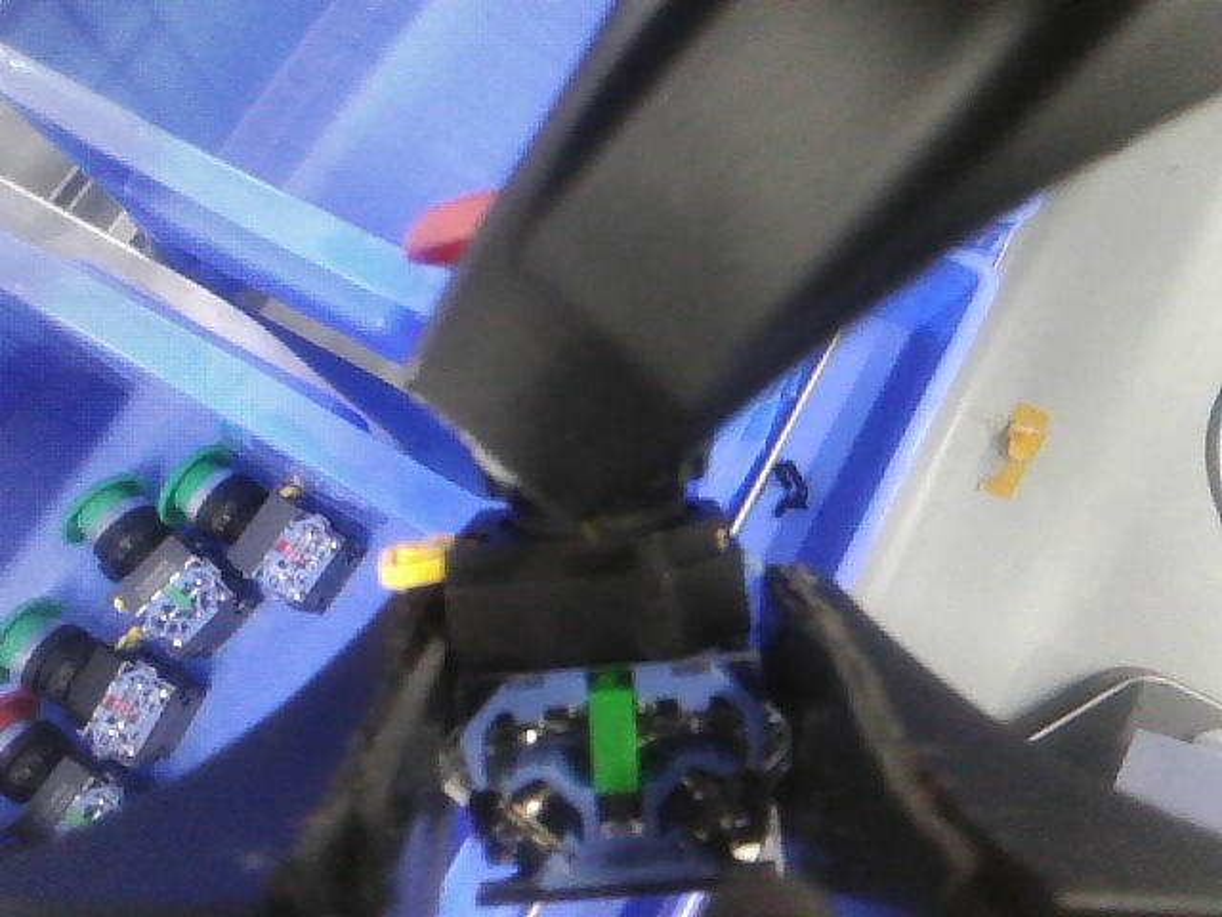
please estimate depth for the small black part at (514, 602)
Approximately 3.9 inches

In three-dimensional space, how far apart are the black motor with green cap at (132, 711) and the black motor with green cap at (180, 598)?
Approximately 1.7 inches

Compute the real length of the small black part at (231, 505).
Approximately 1.1 inches

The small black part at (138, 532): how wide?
Approximately 0.8 inches

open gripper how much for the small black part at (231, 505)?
Approximately 0.7 inches

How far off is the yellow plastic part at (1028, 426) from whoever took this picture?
Approximately 45.2 inches

